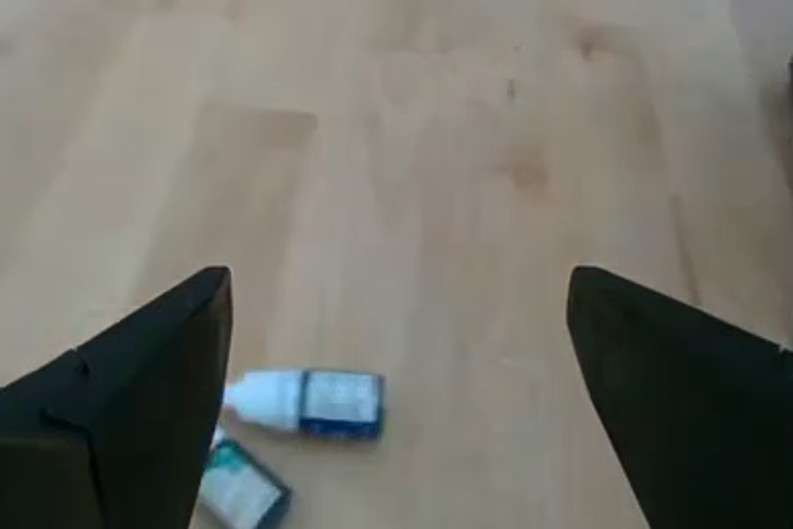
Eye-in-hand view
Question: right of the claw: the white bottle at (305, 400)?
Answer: No

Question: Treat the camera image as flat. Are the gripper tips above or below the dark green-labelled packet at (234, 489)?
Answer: Above

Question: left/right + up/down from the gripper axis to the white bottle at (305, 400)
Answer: 1.9 cm left / 6.8 cm down

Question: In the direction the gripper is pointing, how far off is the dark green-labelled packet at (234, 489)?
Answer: 3.5 cm

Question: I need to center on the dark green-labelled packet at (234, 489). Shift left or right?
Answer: Left

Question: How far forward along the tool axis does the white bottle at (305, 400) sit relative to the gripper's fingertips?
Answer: 5.6 cm

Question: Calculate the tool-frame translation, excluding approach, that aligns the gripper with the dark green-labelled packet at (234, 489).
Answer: 3.7 cm left / 8.0 cm down

